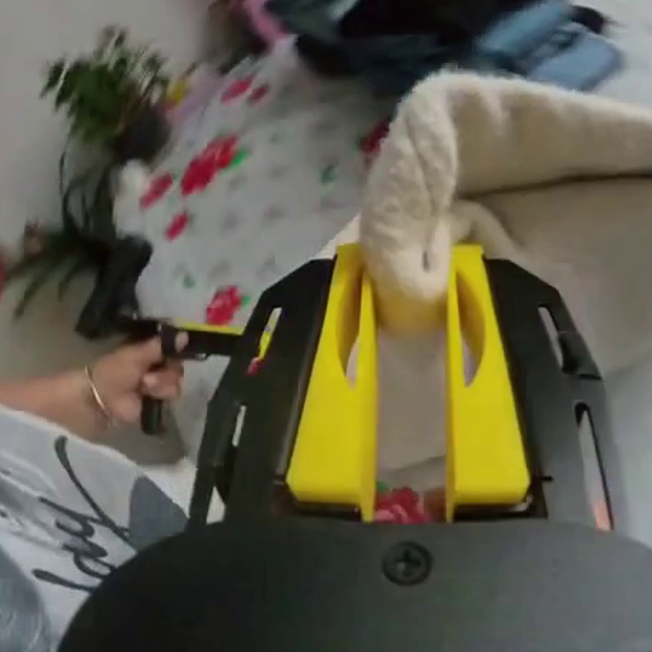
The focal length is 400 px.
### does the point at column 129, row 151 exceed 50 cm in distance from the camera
yes

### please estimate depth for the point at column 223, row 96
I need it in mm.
1230 mm

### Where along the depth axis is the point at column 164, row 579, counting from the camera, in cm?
5.2 cm

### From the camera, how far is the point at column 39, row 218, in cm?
171.0 cm

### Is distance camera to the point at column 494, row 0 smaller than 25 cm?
no

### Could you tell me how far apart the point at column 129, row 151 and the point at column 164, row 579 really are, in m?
1.484 m

